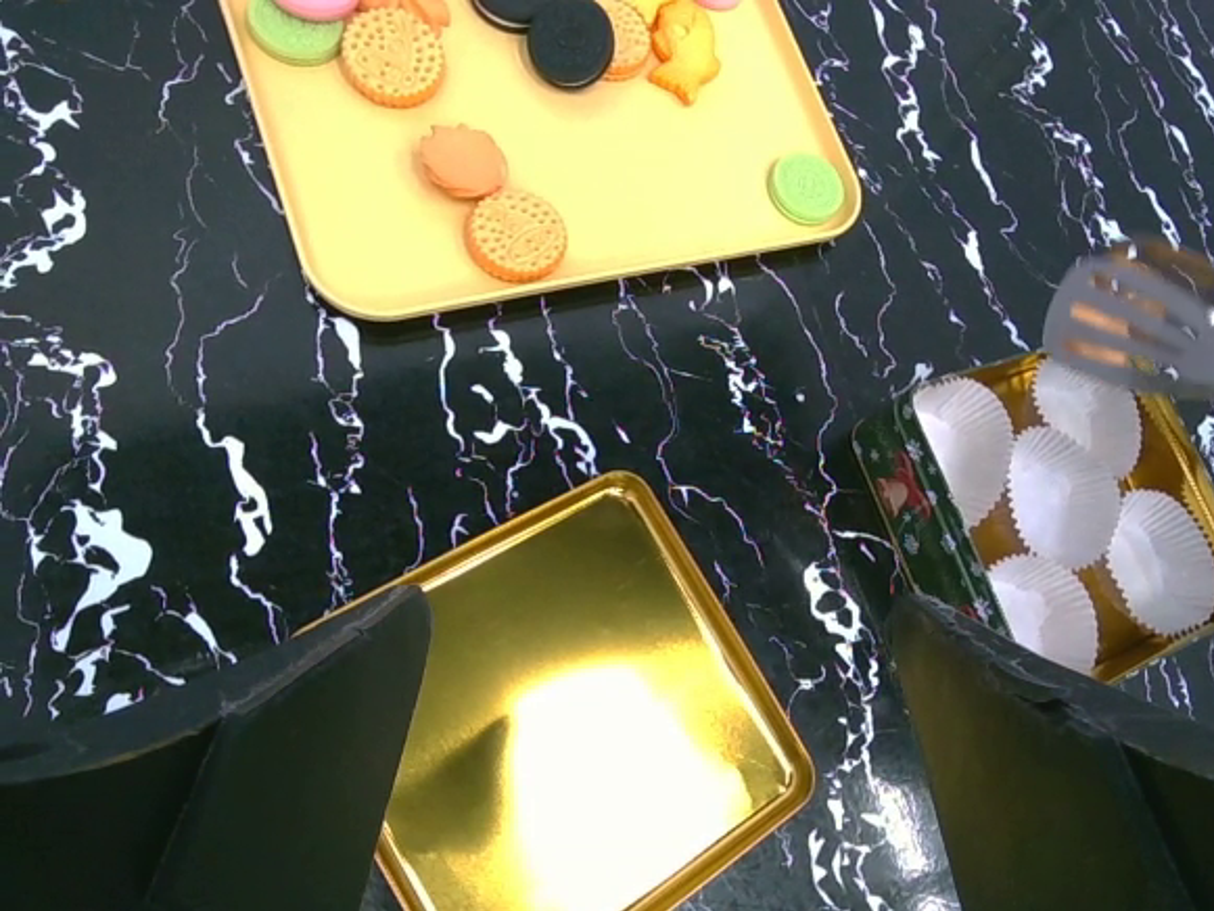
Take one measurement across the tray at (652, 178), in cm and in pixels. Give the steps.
True span ≈ 30.9 cm
Edge pixels: (270, 159), (849, 159)
Apparent span = 849 - 270 = 579 px
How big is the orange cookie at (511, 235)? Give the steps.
True span ≈ 4.7 cm
Edge pixels: (467, 235), (565, 235)
Apparent span = 565 - 467 = 98 px
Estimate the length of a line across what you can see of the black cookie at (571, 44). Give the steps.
True span ≈ 4.5 cm
Edge pixels: (527, 44), (613, 44)
Apparent span = 613 - 527 = 86 px
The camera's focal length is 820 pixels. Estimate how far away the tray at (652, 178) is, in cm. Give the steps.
Depth = focal length · true span / apparent span = 820 · 30.9 / 579 = 43.8 cm
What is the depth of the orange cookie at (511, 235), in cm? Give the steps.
Depth = focal length · true span / apparent span = 820 · 4.7 / 98 = 39.3 cm
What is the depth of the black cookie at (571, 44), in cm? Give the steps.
Depth = focal length · true span / apparent span = 820 · 4.5 / 86 = 42.9 cm
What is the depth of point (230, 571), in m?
0.330
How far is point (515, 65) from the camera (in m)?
0.433
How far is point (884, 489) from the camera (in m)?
0.422
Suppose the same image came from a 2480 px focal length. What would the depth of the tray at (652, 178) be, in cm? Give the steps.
Depth = focal length · true span / apparent span = 2480 · 30.9 / 579 = 132.4 cm
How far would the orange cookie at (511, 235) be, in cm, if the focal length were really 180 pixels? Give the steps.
Depth = focal length · true span / apparent span = 180 · 4.7 / 98 = 8.6 cm
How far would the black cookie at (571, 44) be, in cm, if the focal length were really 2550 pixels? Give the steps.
Depth = focal length · true span / apparent span = 2550 · 4.5 / 86 = 133.4 cm
